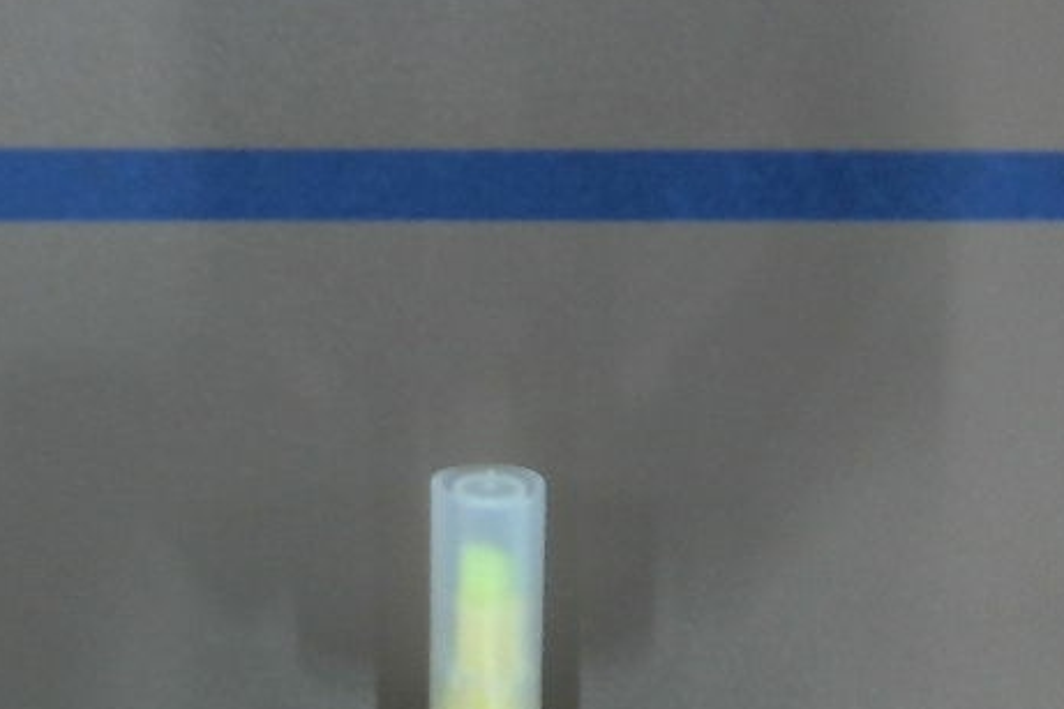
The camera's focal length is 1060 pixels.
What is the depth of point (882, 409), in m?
0.158
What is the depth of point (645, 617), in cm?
16.0
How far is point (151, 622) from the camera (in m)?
0.157
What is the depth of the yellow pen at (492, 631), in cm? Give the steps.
Physical size ≈ 1.5 cm
Edges: (430, 631), (541, 632)
Size in pixels = √((541 - 430)² + (632 - 631)²) = 111 px
Depth = focal length × physical size / size in pixels = 1060 × 1.5 / 111 = 14.3 cm
